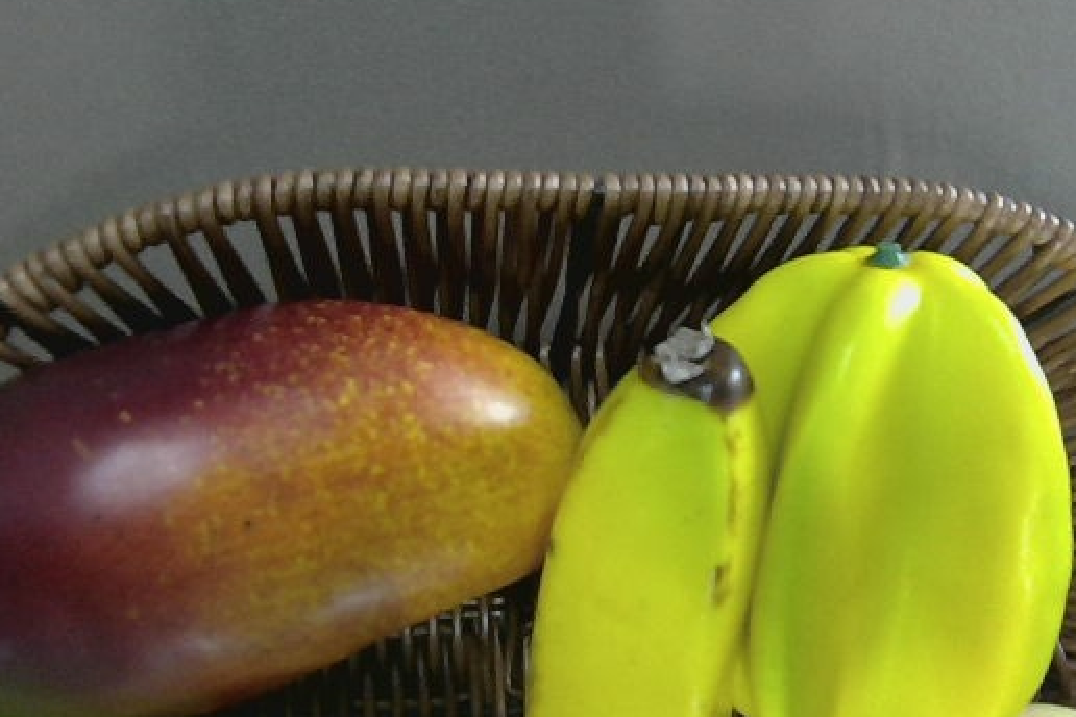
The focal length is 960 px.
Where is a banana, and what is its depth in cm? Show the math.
Position in the image: (659, 522)
Edge pixels: (542, 574), (748, 596)
Apparent size = sqrt((748 - 542)**2 + (596 - 574)**2) = 207 px
Physical size ~ 3.4 cm
Distance from the camera = focal length * physical size / apparent size = 960 * 3.4 / 207 = 15.8 cm
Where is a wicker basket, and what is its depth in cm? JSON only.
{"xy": [580, 267], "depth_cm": 18.8}
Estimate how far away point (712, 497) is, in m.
0.14
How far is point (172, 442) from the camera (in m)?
0.14
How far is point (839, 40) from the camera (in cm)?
22.3
